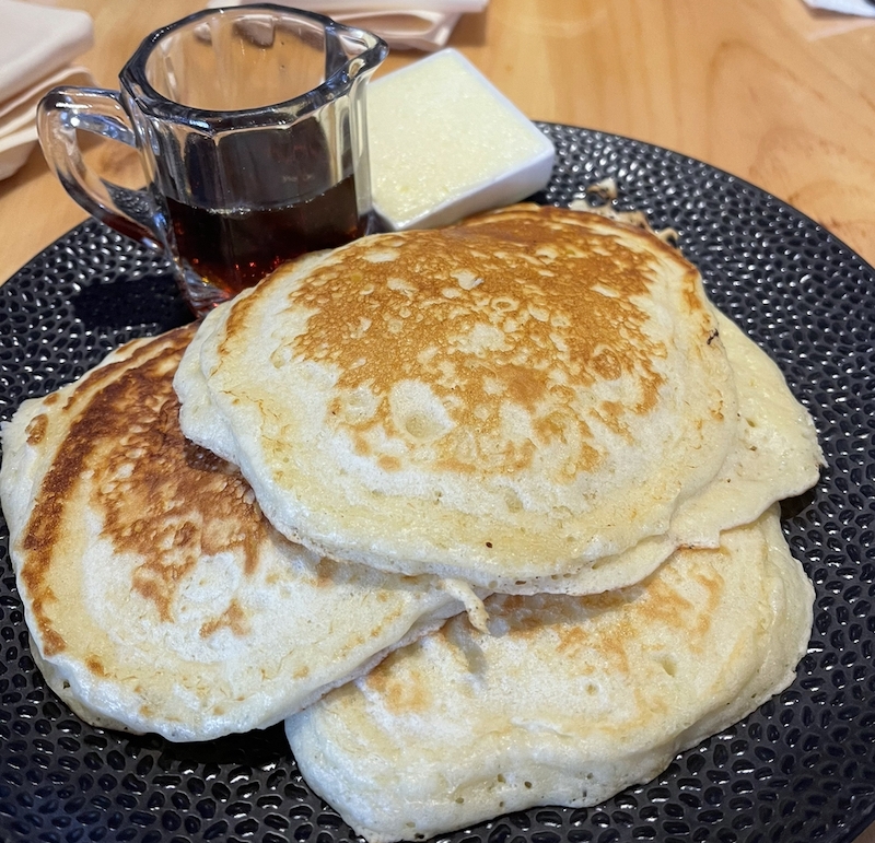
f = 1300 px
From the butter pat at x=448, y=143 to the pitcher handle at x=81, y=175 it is 106 mm.
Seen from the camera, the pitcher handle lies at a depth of 345 mm.
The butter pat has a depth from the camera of 383 mm.
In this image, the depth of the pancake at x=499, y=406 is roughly 275 mm.
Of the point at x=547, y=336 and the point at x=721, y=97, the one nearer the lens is the point at x=547, y=336.
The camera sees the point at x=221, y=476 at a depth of 288 mm.
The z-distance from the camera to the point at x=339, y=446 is 272 mm.
